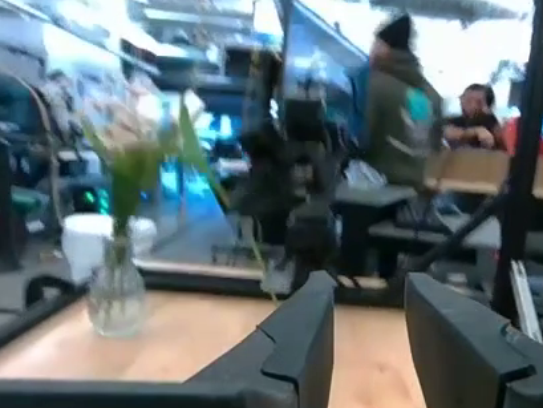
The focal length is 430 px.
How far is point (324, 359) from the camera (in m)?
0.084
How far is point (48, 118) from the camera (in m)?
4.710
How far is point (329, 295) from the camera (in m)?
0.090
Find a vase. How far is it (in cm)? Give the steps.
Pixel: (118, 291)
Opposite edges: (117, 237), (117, 336)
Size in the image = 336 − 237 = 99 px
True size ≈ 13.5 cm
Depth = focal length × true size ÷ size in the image = 430 × 13.5 ÷ 99 = 58.6 cm
